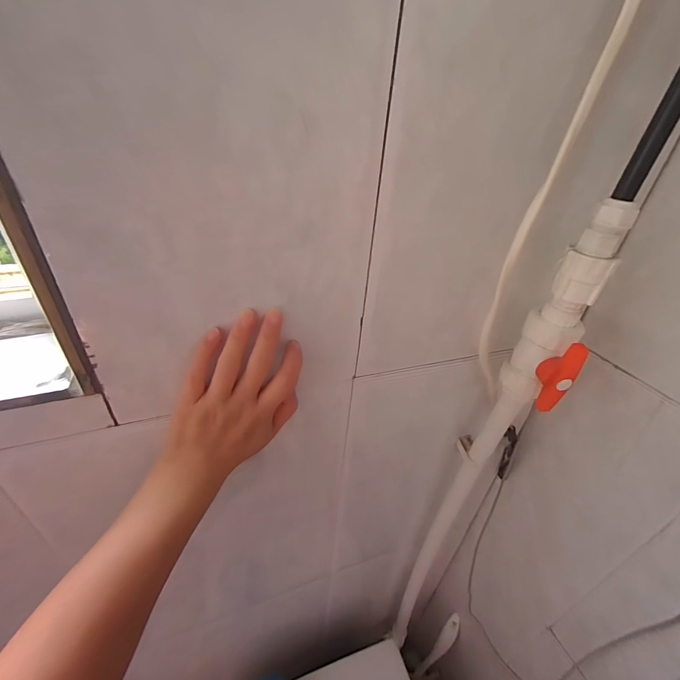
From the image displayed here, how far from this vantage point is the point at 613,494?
0.43m

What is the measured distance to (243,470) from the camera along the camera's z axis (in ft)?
2.18

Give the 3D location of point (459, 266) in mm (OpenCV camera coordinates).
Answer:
(110, -68, 316)

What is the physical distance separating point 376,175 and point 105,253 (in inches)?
7.29

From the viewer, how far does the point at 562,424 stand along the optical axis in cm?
47.8

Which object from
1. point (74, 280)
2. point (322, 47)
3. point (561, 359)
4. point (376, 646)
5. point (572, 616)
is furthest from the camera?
point (376, 646)

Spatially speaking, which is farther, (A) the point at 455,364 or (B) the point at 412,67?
(A) the point at 455,364

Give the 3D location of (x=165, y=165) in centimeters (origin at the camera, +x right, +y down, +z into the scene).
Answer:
(-10.0, -10.0, 19.7)

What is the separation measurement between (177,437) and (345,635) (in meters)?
0.88

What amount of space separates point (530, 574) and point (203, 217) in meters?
0.71

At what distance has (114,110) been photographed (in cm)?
17.6

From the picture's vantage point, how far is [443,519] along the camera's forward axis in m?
0.56

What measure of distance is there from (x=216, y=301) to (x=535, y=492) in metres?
0.56

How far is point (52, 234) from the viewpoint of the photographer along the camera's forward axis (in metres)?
0.19

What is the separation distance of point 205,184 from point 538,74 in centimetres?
24.2

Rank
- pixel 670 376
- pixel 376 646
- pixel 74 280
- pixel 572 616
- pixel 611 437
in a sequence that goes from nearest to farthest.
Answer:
pixel 74 280 < pixel 670 376 < pixel 611 437 < pixel 572 616 < pixel 376 646

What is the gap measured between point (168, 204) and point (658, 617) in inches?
25.83

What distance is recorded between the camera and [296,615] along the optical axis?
26.10 inches

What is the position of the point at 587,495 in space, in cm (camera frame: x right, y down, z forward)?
(33.6, 21.1, 46.5)

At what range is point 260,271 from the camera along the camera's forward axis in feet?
0.83

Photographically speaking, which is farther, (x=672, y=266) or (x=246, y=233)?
(x=672, y=266)

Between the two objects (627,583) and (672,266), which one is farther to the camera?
(627,583)

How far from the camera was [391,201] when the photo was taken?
258mm
